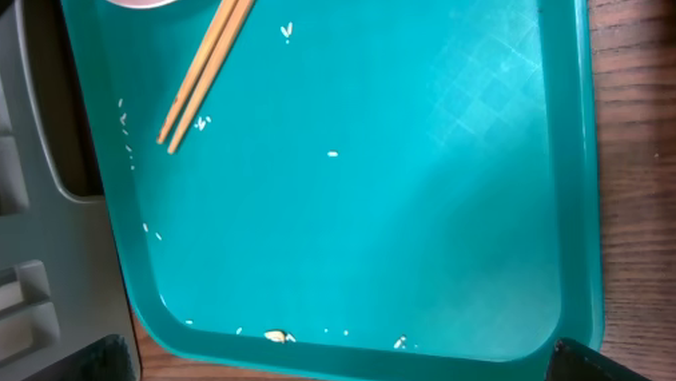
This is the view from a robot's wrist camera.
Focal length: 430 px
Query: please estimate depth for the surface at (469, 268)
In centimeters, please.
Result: approximately 21.3 cm
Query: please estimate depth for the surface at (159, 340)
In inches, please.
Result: approximately 12.1 in
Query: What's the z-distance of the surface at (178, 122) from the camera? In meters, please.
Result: approximately 0.282 m
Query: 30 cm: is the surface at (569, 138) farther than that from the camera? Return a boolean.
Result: false
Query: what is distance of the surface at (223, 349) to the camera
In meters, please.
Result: approximately 0.289 m
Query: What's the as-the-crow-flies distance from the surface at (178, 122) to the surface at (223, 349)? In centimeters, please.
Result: approximately 15.4 cm
